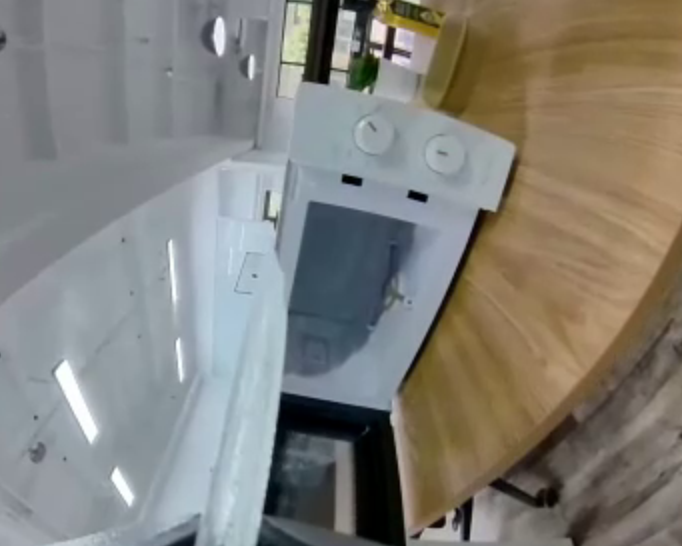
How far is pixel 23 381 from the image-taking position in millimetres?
1781

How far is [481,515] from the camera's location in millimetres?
1029

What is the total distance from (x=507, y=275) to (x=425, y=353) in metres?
0.186

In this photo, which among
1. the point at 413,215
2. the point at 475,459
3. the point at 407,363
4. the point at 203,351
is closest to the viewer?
the point at 475,459

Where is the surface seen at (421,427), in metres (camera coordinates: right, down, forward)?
(0.130, 0.216, 0.423)

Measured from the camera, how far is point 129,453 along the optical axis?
11.459ft

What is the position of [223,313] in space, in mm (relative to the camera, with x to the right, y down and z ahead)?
(-2299, 726, 5657)

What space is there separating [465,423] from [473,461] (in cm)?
4.7

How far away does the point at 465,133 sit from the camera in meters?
0.333

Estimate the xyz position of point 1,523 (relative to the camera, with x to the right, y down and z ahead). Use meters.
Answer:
(-3.183, 2.278, 0.952)

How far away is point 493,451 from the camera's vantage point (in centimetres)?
27.8

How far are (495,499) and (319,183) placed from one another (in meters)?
1.342

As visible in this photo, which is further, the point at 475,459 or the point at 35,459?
the point at 35,459

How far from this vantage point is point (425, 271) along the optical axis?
435 millimetres

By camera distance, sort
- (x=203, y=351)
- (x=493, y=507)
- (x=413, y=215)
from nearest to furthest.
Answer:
(x=413, y=215) → (x=493, y=507) → (x=203, y=351)

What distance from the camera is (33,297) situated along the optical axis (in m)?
2.050

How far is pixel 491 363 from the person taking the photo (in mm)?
336

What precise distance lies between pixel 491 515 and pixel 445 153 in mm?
1338

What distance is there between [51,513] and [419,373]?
4593 mm

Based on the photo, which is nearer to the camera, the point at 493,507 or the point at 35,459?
the point at 493,507

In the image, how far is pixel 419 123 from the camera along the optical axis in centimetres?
32.5

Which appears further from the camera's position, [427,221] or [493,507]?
[493,507]

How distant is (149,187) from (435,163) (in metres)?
2.702
